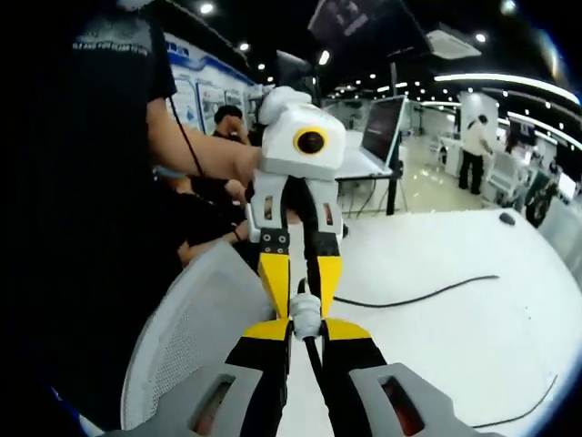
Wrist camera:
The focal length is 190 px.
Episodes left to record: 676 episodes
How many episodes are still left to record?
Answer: There are 676 episodes left to record.
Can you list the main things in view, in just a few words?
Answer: Grippers, table, cables, people, screen, ceiling lights
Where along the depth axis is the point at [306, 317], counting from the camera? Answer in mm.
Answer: Around 108 mm
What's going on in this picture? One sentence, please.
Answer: Two grippers with padded jaws meet around a small pale connector-like part on a cable above a table, with people and equipment in a bright room behind them.
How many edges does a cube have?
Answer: A cube has 12 edges.
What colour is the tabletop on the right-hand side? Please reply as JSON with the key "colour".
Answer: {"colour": "white"}
